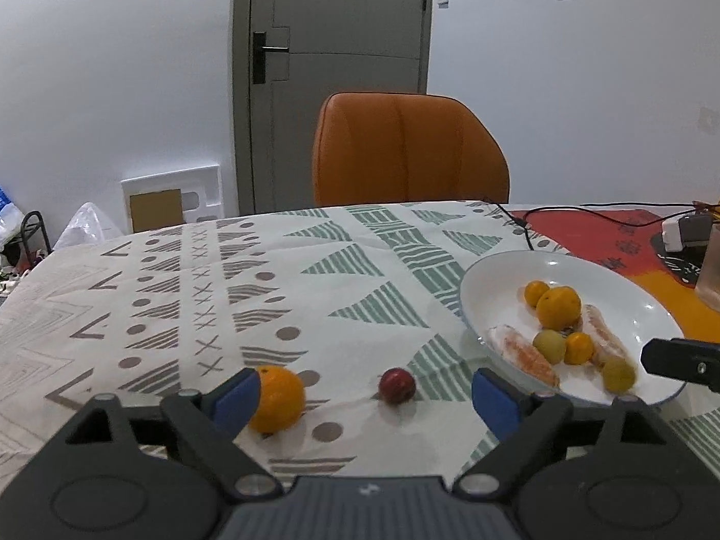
1. What is the distance between the camera and the small red fruit?
Approximately 226 mm.
2. What gripper opening do I need for the small red fruit?
Approximately 25 mm.
3. For this photo, is the white plate or the orange chair closer to the camera?
The white plate.
